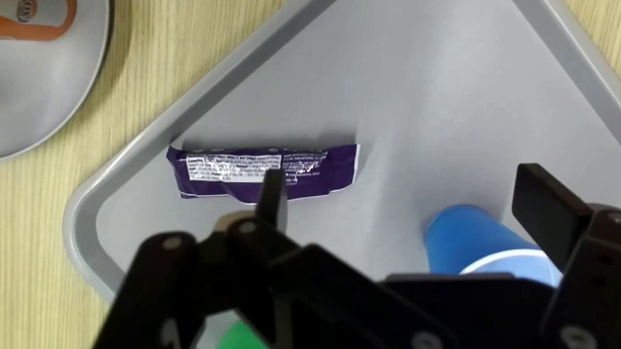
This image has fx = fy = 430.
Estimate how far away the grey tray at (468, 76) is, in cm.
31.9
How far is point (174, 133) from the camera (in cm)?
33.4
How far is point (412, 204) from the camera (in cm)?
33.9
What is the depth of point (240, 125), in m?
0.334
